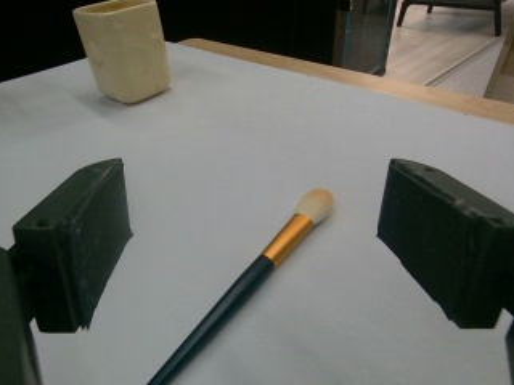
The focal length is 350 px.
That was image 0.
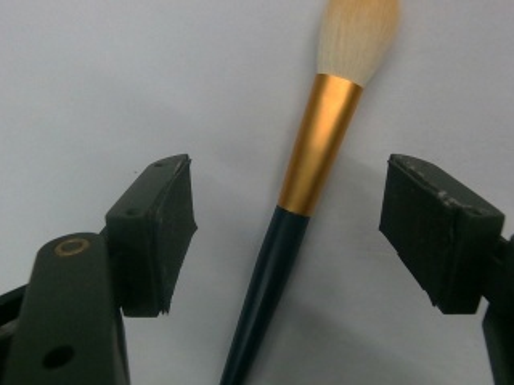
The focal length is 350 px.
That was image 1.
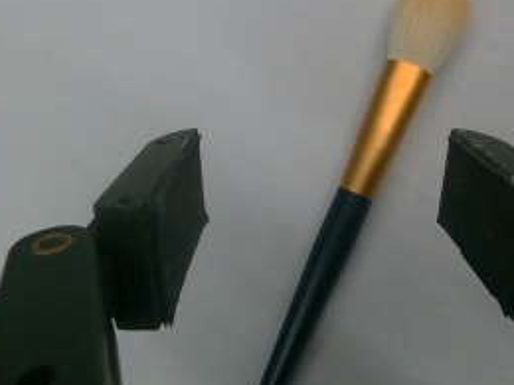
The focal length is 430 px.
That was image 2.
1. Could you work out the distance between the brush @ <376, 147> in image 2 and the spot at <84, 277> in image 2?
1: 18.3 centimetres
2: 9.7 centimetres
2
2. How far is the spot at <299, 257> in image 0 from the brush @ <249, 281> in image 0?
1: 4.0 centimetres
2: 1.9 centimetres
1
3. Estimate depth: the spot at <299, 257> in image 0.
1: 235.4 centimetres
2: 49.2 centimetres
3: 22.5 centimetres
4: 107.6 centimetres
3
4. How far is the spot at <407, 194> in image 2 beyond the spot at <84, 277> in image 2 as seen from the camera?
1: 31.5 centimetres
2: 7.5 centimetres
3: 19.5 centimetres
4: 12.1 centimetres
2
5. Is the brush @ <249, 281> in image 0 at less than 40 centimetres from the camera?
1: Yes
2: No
1
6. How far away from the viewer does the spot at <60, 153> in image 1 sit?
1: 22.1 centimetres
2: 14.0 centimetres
2
